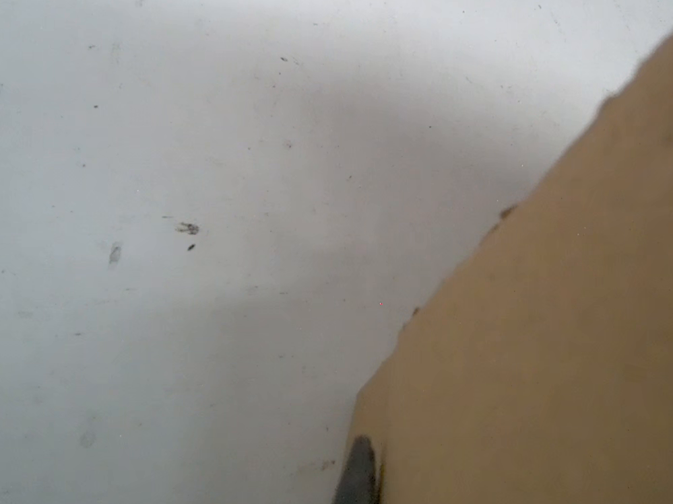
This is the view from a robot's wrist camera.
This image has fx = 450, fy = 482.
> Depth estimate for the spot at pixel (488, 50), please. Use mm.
226 millimetres.
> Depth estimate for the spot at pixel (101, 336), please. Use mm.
155 millimetres.
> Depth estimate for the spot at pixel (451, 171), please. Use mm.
196 millimetres.
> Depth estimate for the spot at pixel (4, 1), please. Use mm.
193 millimetres.
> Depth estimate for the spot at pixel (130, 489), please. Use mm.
142 millimetres.
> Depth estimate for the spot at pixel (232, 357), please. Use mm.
158 millimetres.
